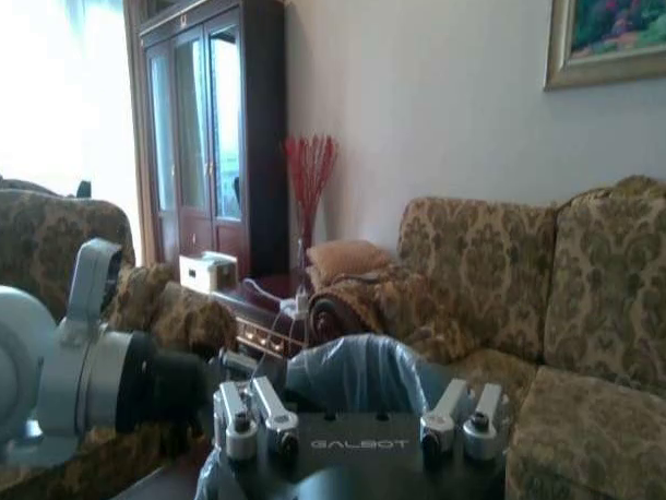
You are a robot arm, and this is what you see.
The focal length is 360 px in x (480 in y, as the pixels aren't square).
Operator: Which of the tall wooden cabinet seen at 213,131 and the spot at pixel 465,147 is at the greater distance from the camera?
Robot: The tall wooden cabinet seen at 213,131.
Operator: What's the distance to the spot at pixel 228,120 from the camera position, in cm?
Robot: 270.1 cm.
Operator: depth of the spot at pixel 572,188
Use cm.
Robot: 172.8 cm.
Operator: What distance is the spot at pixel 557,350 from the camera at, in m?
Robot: 1.501 m.
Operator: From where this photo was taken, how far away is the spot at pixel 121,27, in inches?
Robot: 133.7 in.
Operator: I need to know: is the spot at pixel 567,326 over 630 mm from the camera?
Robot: Yep.
